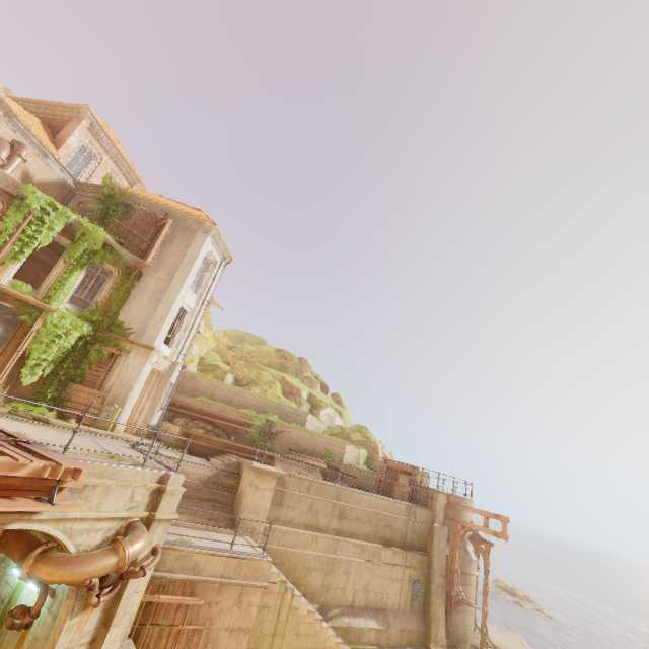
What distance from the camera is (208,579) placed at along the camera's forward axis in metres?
9.72

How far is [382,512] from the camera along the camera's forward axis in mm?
16578

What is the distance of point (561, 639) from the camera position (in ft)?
102

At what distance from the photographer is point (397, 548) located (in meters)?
16.5

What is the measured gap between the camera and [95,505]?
7.60 metres

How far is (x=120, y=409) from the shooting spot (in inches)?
629

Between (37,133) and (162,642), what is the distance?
23291 millimetres

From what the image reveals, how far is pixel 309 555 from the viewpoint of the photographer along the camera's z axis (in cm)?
1417

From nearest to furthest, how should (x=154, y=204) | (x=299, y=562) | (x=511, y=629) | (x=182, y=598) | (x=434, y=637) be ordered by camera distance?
(x=182, y=598) → (x=299, y=562) → (x=434, y=637) → (x=154, y=204) → (x=511, y=629)

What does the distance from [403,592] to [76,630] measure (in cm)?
1437

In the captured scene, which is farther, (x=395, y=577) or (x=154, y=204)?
(x=154, y=204)

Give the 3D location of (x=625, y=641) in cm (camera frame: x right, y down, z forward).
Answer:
(3382, 3564, 3650)

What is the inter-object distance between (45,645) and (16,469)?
471 centimetres

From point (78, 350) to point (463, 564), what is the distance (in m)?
23.4

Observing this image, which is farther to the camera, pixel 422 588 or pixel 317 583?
pixel 422 588

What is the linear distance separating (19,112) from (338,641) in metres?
27.7

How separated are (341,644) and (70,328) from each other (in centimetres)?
1777

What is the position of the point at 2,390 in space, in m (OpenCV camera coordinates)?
(-14.13, 2.92, 14.24)

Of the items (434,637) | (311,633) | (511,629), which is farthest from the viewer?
(511,629)

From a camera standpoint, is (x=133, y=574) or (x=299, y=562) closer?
(x=133, y=574)

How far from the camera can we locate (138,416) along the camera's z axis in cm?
1833

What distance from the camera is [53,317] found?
15.4 meters

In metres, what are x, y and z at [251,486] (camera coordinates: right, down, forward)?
(-2.94, 6.56, 13.16)
